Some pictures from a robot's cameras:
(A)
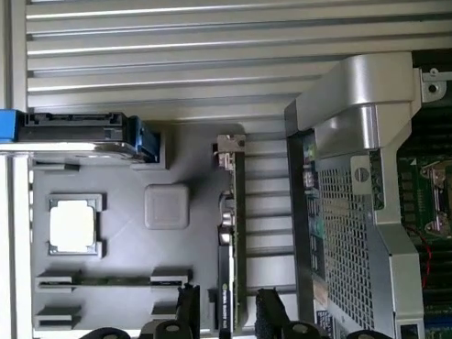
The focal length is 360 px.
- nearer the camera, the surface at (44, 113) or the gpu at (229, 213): the surface at (44, 113)
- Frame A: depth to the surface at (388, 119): 21.9 cm
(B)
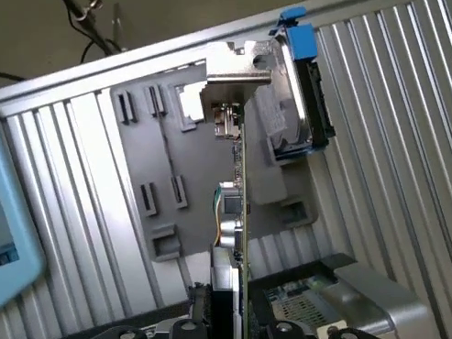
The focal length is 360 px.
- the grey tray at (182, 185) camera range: 40.2 cm
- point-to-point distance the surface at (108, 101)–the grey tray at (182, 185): 14.0 cm
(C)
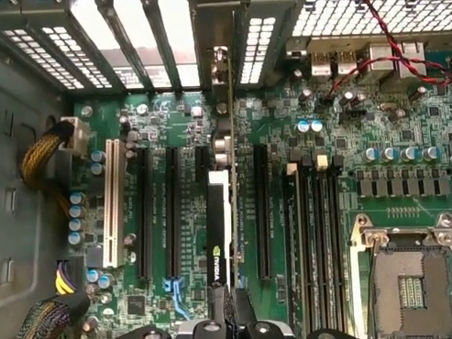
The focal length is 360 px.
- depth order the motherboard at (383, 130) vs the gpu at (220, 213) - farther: the motherboard
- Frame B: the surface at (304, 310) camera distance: 35.1 cm
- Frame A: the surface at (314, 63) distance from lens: 39.1 cm
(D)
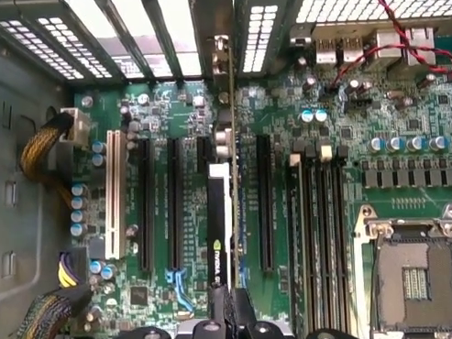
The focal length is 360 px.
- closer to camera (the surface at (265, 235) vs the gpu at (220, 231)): the gpu at (220, 231)
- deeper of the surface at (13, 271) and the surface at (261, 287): the surface at (261, 287)
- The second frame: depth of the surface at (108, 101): 42.8 cm
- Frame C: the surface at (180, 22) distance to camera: 17.5 cm
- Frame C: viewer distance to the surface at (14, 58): 19.2 cm
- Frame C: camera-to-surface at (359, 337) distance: 24.0 cm
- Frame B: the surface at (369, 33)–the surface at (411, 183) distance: 19.3 cm
